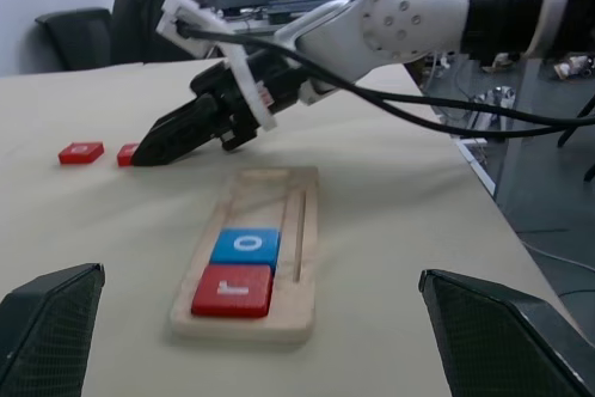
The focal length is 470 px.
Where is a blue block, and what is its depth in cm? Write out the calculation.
Pixel: (238, 245)
Opposite edges: (217, 243), (277, 249)
Apparent size = √((277 - 217)² + (249 - 243)²) = 60 px
True size ≈ 3.1 cm
Distance = focal length · true size / apparent size = 470 · 3.1 / 60 = 24.3 cm
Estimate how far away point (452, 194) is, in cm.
29.3
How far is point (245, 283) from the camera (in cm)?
21.3
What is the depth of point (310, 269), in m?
0.228
